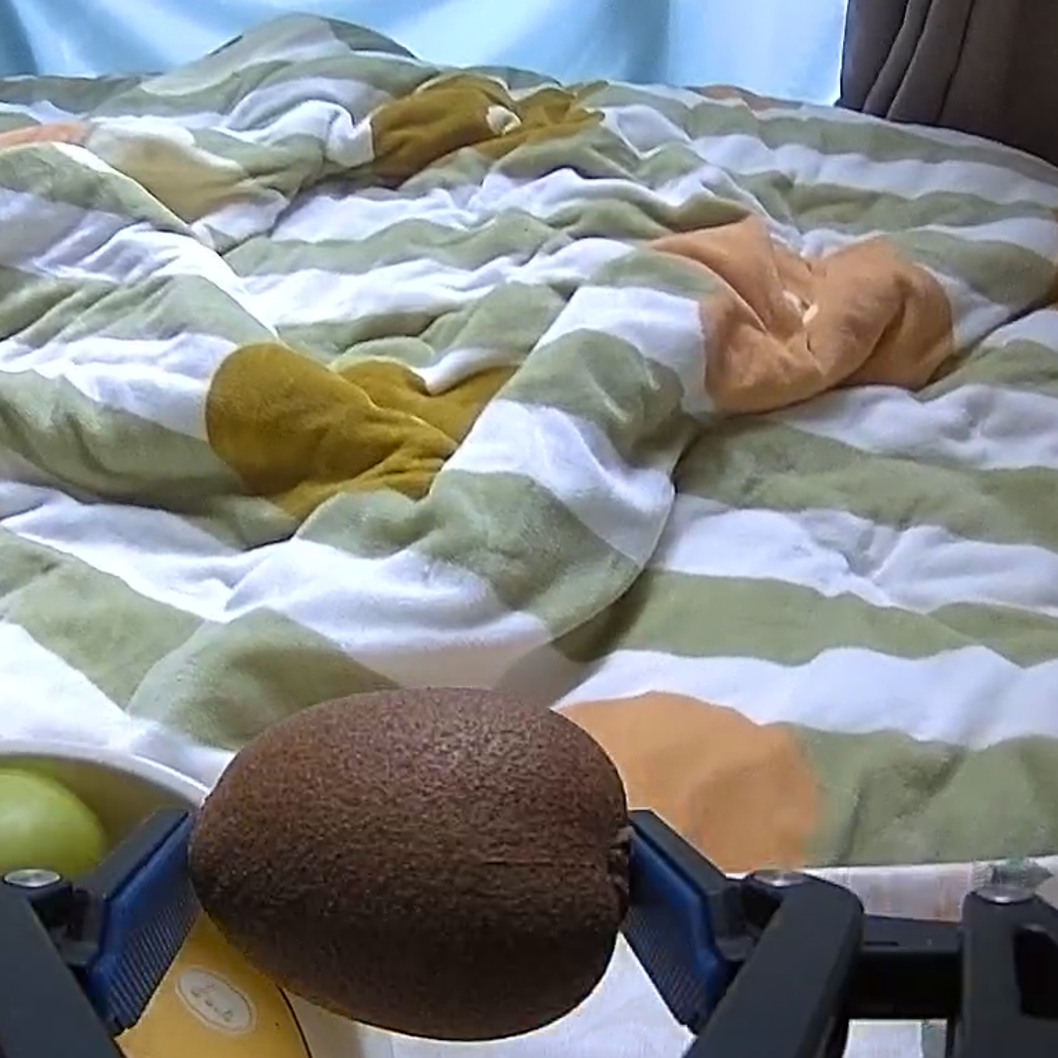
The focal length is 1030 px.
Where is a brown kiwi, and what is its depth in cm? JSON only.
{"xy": [419, 860], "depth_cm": 11.1}
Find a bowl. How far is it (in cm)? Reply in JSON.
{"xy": [219, 1035], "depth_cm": 22.1}
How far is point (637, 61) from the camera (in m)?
1.148
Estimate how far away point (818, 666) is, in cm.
46.9
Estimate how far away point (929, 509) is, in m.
0.560
